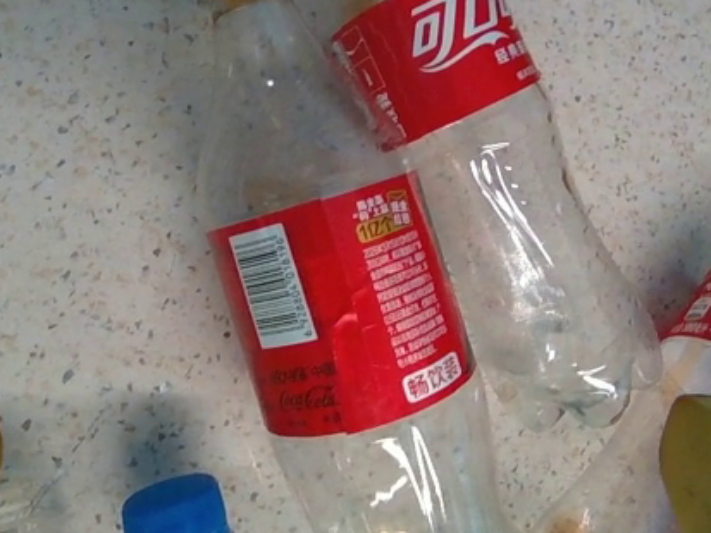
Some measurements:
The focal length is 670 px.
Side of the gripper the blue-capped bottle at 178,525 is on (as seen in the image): left
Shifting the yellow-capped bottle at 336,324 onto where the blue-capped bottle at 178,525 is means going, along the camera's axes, 5 centimeters left, 6 centimeters down and 1 centimeter forward.
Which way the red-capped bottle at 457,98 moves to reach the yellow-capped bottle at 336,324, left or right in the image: left.
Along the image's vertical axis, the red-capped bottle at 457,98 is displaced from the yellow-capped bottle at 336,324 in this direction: up.
